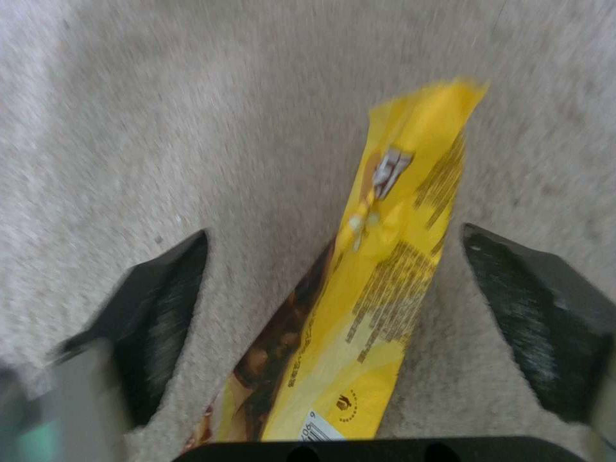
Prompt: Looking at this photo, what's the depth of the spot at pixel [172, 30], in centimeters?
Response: 19.1 centimeters

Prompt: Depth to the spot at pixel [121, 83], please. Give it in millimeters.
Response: 194 millimeters

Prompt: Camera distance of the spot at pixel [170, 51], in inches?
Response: 7.5 inches

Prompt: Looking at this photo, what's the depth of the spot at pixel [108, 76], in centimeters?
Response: 19.5 centimeters

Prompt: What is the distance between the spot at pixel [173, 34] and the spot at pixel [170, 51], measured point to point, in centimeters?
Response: 0.8 centimeters

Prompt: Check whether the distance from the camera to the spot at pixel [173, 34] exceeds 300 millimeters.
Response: No

